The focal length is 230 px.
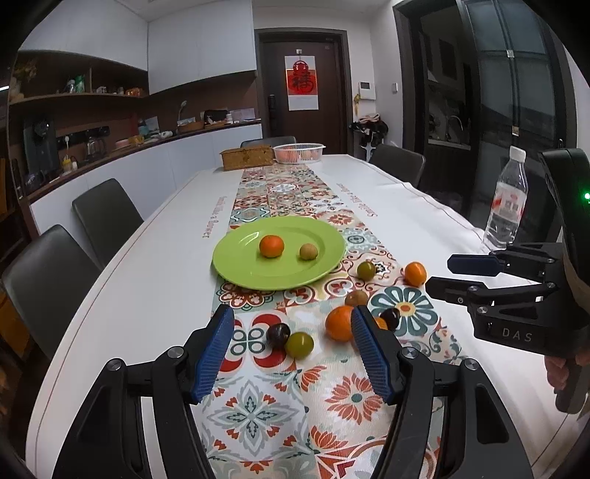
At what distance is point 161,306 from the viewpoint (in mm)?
294

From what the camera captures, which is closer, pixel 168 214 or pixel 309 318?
pixel 309 318

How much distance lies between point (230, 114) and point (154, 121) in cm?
83.5

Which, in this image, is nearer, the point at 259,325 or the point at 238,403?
the point at 238,403

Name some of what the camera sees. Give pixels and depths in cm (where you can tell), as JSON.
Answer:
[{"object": "big orange", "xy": [339, 322], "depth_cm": 22.1}, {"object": "water bottle", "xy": [506, 208]}, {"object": "green plate", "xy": [243, 271], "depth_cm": 33.9}, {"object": "green fruit", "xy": [299, 345], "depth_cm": 21.4}, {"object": "patterned runner", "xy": [258, 409], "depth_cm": 17.2}, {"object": "dark plum", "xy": [277, 334], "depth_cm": 22.4}]

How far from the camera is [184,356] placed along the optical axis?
73 millimetres

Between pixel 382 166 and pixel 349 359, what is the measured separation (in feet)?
2.938

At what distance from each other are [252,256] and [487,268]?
335mm

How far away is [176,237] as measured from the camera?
1.578ft

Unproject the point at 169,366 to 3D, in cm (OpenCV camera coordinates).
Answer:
(-4.6, 4.3, 6.7)

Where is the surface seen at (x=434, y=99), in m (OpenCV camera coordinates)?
(1.736, -1.847, 1.907)

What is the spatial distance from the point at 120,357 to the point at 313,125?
2597 millimetres

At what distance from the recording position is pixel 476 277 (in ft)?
0.943

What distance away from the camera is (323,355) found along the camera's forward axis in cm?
22.1

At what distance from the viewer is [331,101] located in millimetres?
2122

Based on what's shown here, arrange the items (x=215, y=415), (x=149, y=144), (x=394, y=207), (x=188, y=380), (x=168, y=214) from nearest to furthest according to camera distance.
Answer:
(x=188, y=380)
(x=215, y=415)
(x=394, y=207)
(x=168, y=214)
(x=149, y=144)

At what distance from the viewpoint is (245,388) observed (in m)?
0.192

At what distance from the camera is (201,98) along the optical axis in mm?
1745
